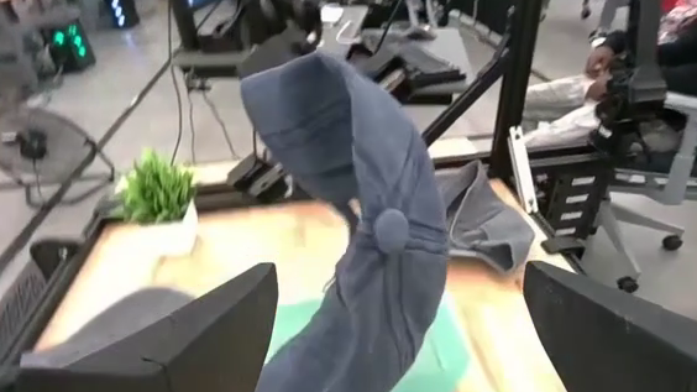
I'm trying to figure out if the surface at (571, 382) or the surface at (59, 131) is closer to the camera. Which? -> surface at (571, 382)
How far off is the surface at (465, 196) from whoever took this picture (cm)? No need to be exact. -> 65
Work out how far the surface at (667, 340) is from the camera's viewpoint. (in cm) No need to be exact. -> 6
